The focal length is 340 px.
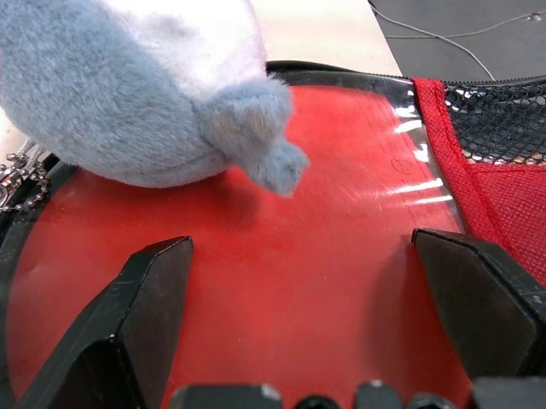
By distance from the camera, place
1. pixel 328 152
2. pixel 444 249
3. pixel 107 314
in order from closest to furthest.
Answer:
pixel 107 314
pixel 444 249
pixel 328 152

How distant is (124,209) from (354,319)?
0.264 feet

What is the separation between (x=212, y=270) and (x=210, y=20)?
0.071 m

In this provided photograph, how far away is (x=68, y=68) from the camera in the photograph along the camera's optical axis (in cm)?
7.6

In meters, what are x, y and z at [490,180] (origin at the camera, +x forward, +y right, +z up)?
(0.119, 0.078, 0.009)

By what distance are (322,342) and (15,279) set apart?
9.2 centimetres

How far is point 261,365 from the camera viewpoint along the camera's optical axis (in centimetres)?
9.3

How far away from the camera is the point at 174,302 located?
8.4 centimetres

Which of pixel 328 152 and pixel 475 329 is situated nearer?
pixel 475 329

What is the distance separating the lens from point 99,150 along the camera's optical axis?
0.086 meters

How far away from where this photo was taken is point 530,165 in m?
0.123

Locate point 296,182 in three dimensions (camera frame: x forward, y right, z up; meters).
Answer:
(0.094, 0.007, 0.006)

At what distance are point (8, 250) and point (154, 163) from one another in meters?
0.062

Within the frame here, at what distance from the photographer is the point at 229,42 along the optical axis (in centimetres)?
8.7

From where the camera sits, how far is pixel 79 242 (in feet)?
0.343

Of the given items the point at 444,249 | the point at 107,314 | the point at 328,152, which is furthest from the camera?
the point at 328,152

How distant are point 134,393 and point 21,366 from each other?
0.155ft

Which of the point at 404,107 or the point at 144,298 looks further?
the point at 404,107

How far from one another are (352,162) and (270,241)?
0.150 feet

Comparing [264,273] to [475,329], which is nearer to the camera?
[475,329]

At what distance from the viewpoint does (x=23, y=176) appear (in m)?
0.116

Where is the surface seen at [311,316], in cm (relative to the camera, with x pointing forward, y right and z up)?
(9.9, 1.1, -3.3)

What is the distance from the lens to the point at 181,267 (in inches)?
3.67
